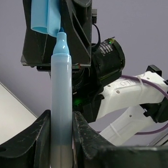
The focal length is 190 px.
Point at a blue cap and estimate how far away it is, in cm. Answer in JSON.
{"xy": [44, 4], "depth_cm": 13.0}
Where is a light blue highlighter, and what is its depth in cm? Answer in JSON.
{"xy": [60, 86], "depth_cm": 12.4}
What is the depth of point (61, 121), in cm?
12.0
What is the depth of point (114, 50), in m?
0.297
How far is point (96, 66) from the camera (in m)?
0.291
